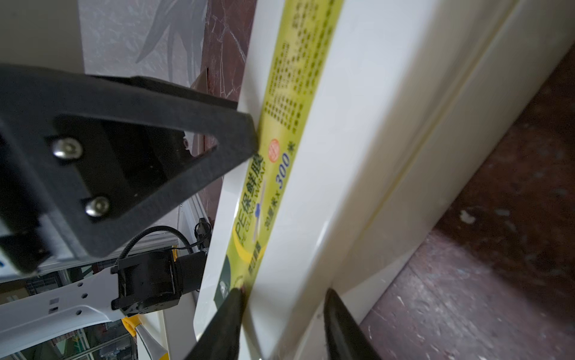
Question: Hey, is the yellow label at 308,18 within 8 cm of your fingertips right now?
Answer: nope

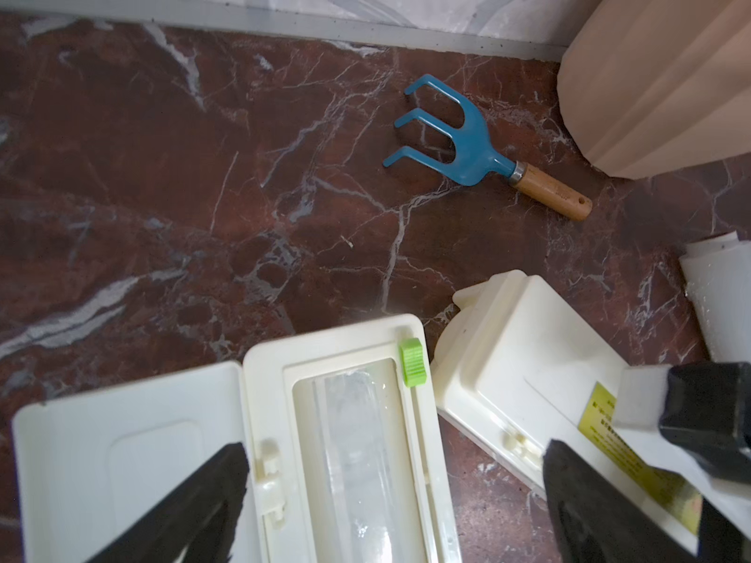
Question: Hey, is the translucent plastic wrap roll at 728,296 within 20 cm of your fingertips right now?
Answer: nope

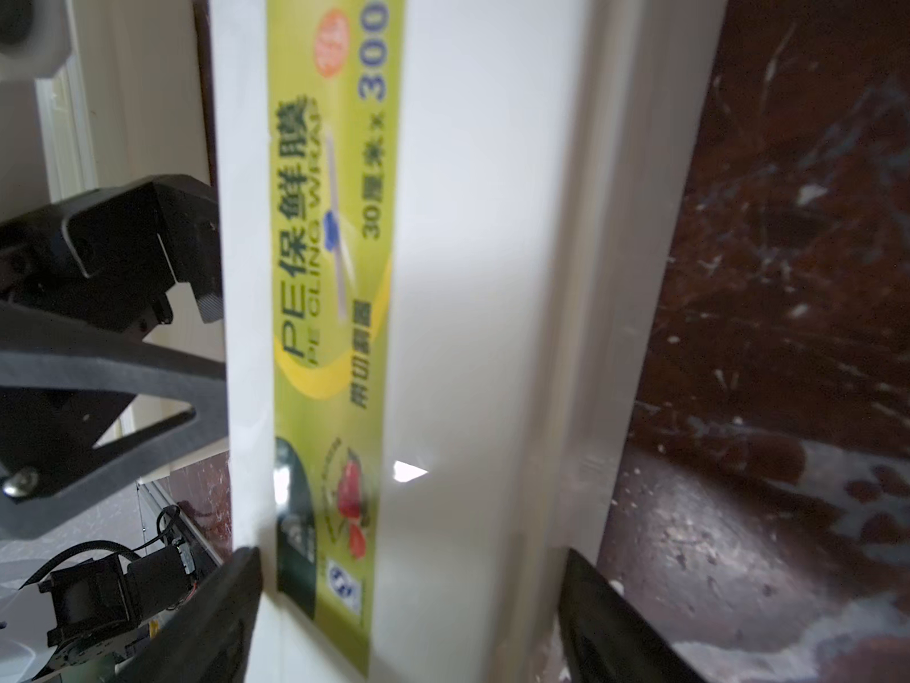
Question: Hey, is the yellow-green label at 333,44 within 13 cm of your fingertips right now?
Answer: yep

